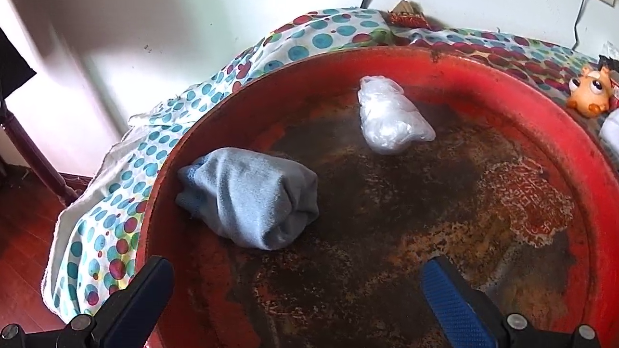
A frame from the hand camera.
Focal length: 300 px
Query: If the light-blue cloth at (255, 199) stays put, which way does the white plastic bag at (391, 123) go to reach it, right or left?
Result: Left
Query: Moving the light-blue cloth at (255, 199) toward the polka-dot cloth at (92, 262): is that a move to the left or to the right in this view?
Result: Left
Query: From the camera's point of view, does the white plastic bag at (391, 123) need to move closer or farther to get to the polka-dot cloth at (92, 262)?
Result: Farther
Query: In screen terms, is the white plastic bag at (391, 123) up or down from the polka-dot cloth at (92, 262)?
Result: Up
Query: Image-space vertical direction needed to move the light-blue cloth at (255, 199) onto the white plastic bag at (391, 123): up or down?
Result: Up
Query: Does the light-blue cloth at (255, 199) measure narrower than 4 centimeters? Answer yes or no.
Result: No
